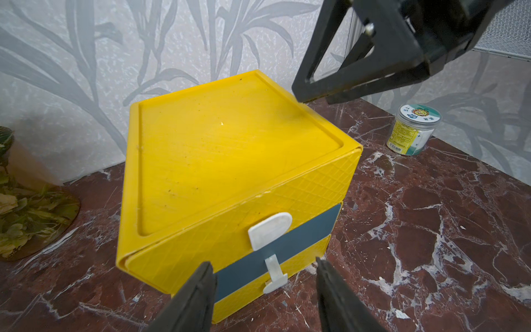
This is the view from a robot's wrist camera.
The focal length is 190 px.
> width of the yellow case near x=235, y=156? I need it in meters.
0.182 m
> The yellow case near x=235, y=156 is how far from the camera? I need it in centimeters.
16.0 cm
